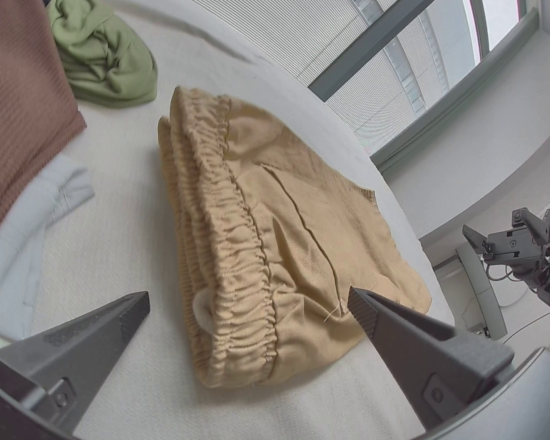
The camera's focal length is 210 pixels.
I need to know if the spot at pixel (322, 360) is closer than 6.9 centimetres to the camera. -> No
quick q: the spot at pixel (84, 75) under 20 centimetres from the cam? -> Yes
Is the spot at pixel (320, 174) less than 57 centimetres away from where the picture was taken? -> Yes
Pick the nearer of the spot at pixel (103, 282) and the spot at pixel (329, 276). -> The spot at pixel (103, 282)
From where this photo was taken, how far away is the spot at pixel (139, 40)? No need to be exact. Don't use digits. -> Twelve centimetres
